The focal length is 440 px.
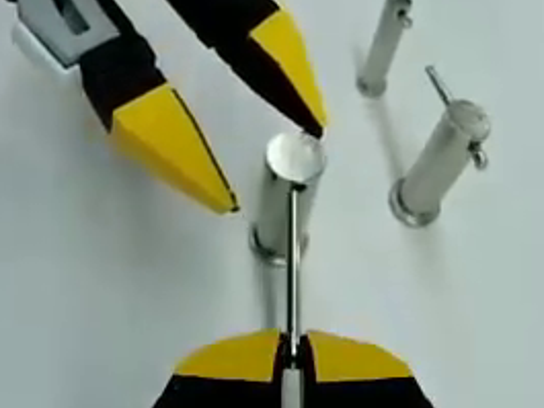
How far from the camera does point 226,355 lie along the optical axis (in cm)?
9.6

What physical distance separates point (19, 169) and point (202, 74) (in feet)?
0.379

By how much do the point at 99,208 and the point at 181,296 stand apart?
0.189ft

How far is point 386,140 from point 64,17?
169 mm

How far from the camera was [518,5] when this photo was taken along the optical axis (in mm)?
322

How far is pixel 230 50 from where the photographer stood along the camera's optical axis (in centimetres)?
15.8

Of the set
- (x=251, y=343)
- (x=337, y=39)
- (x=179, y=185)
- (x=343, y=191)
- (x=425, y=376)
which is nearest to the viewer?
(x=251, y=343)

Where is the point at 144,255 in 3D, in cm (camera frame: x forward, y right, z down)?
(18.2, -5.5, 2.3)

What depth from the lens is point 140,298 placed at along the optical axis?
0.173m

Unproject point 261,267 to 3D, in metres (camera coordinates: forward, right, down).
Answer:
(0.185, -0.004, 0.027)

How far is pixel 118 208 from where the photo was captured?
0.631ft

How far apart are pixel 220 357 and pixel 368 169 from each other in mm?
144

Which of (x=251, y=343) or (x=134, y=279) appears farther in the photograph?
(x=134, y=279)

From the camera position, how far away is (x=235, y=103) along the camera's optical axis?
0.754 ft

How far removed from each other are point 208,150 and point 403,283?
0.350 ft

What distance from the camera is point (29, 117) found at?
8.41 inches

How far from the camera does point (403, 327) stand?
0.175 m

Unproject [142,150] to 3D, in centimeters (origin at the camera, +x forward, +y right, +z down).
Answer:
(12.8, -3.9, -1.6)

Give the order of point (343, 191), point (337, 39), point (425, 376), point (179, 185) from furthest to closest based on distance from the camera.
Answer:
point (337, 39)
point (343, 191)
point (425, 376)
point (179, 185)

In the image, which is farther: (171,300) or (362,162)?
(362,162)

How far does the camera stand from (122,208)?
193mm

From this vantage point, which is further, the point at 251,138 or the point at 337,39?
the point at 337,39

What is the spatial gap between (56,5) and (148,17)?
0.498 feet
